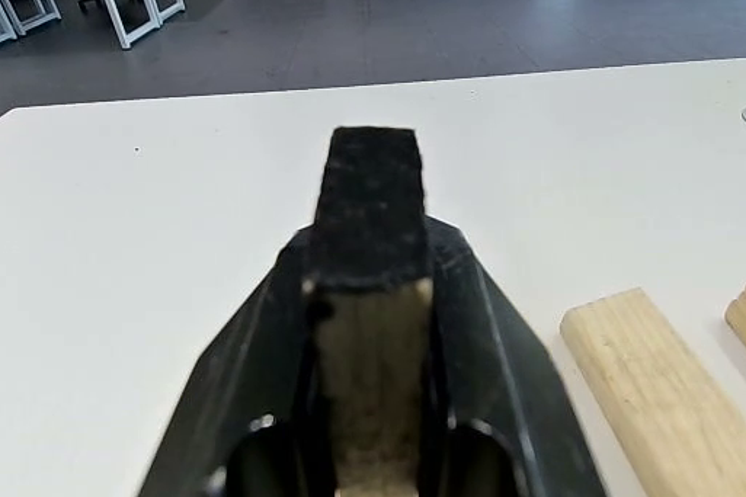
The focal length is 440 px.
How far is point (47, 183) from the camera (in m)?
0.292
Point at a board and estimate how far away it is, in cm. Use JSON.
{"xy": [707, 473], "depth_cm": 12.1}
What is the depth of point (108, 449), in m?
0.158
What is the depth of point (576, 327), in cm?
16.5
